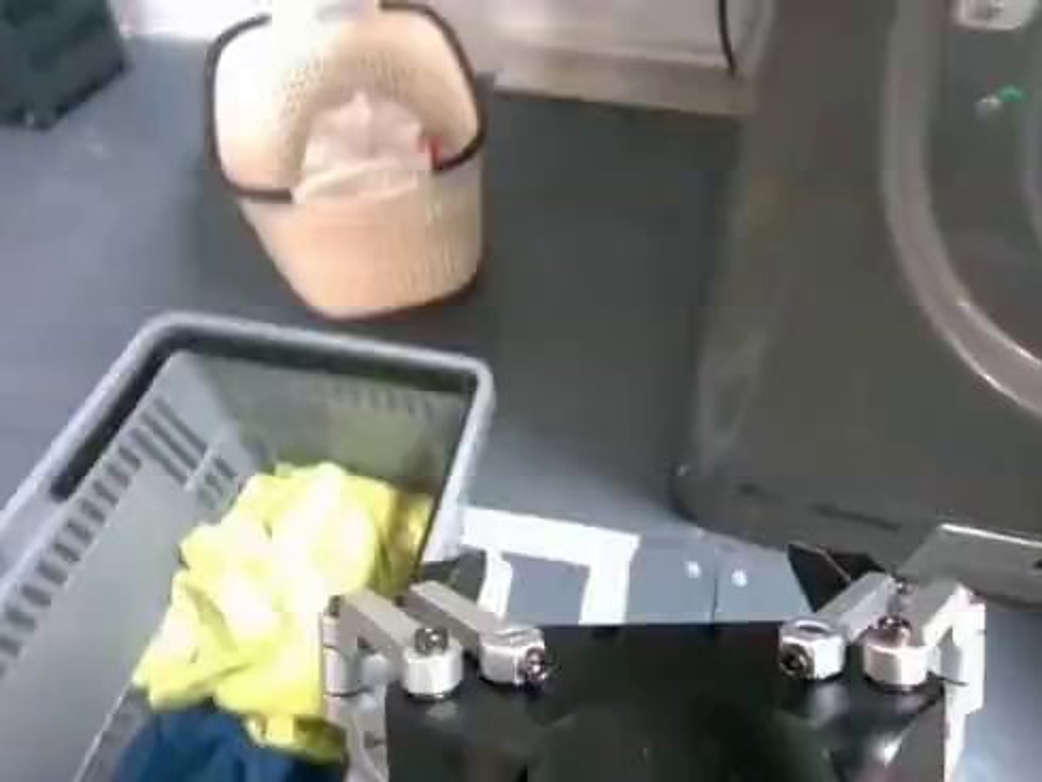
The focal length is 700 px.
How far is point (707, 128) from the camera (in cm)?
116.9
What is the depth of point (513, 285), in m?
0.926
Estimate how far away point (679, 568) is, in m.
0.677
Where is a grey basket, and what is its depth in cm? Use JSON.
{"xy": [251, 402], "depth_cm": 62.1}
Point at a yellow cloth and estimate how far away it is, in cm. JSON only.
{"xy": [273, 585], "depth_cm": 56.3}
